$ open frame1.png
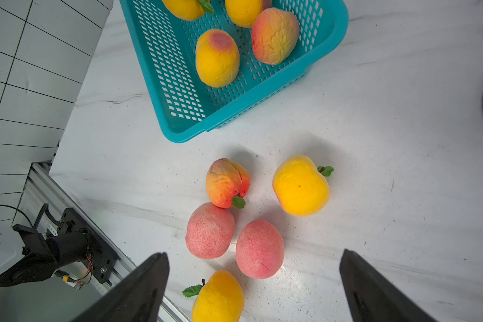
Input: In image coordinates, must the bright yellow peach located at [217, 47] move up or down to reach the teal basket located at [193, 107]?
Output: down
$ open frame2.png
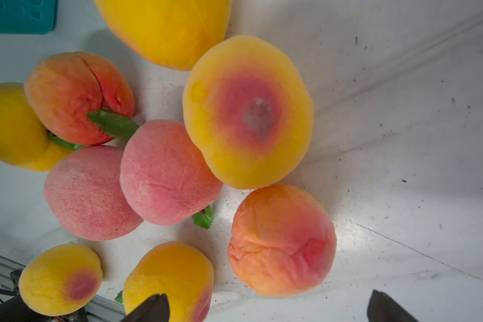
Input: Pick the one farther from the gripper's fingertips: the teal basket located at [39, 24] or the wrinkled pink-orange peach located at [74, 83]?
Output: teal basket
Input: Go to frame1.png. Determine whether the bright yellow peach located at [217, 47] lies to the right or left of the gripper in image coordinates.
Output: left
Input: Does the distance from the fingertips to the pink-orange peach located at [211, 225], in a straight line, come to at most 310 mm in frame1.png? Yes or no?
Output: yes
